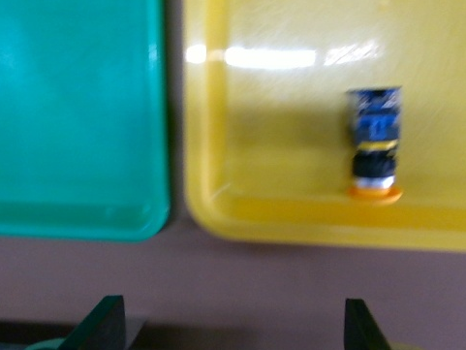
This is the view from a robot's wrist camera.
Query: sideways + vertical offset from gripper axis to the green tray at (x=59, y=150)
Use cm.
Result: It's 14.8 cm to the left and 6.0 cm up in the gripper's frame.
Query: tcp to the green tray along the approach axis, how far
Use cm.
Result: Still 13.9 cm.
